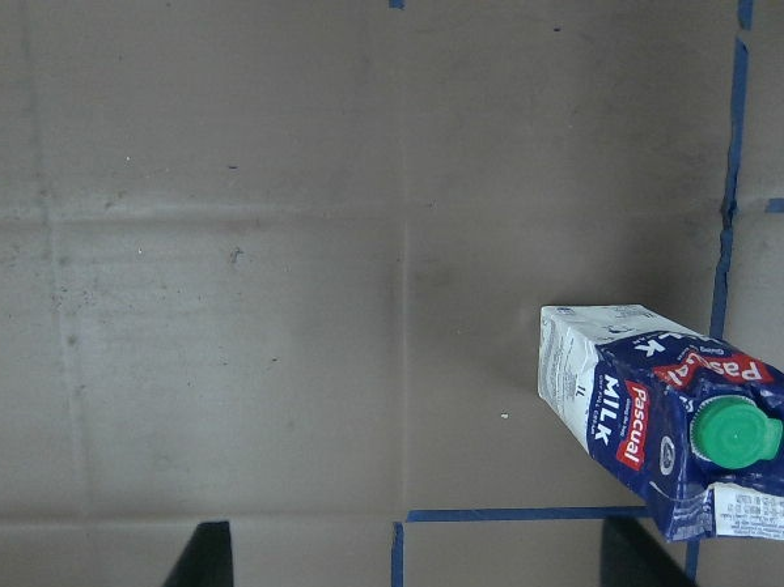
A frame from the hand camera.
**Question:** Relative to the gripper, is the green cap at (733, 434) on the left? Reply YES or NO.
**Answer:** NO

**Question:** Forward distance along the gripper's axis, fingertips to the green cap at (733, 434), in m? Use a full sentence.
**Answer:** Counting only the direction the gripper points, the green cap at (733, 434) is ahead of the jaw tips by 0.105 m.

